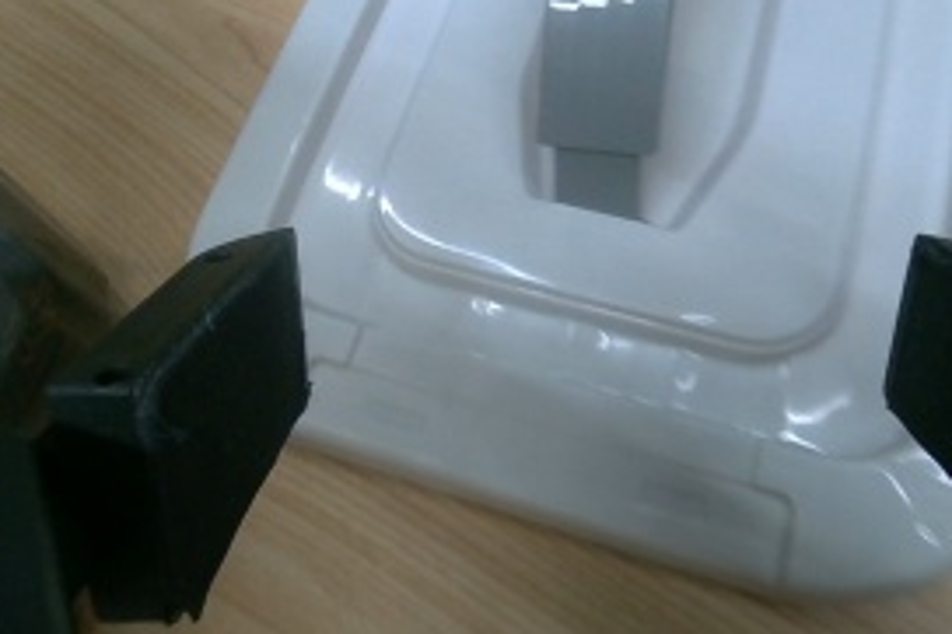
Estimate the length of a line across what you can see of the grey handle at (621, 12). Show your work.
Actual size ~ 2.3 cm
Edge pixels: (550, 1), (671, 21)
Size in the image = sqrt((671 - 550)**2 + (21 - 1)**2) = 123 px
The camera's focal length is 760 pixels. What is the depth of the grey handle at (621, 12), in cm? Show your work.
Depth = focal length * actual size / size in the image = 760 * 2.3 / 123 = 14.2 cm
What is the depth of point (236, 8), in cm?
20.4
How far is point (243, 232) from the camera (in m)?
0.163
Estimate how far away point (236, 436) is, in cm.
7.9
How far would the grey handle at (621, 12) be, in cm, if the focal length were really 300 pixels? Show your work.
Depth = focal length * actual size / size in the image = 300 * 2.3 / 123 = 5.6 cm
